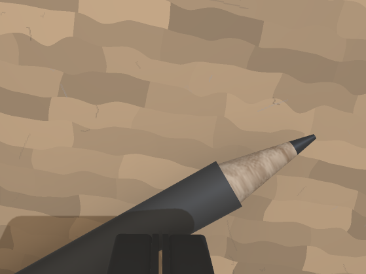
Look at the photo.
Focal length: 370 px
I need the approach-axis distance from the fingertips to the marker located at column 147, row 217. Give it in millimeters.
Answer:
For the fingertips to be even with the marker located at column 147, row 217, the arm must advance 7 mm.
